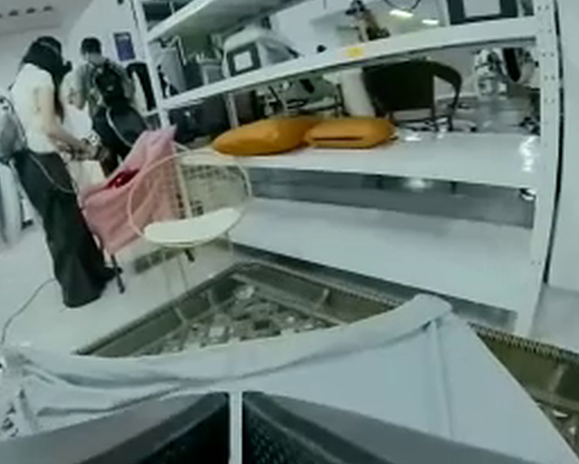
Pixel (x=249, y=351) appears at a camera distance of 14.1 in.
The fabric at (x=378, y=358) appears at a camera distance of 12.9 in.
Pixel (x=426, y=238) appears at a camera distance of 61.5 in.
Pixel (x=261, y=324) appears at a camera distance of 17.0 in.
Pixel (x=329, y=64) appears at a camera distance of 46.4 in.
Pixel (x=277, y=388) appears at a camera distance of 12.2 in.
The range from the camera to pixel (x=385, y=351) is 13.2 in.
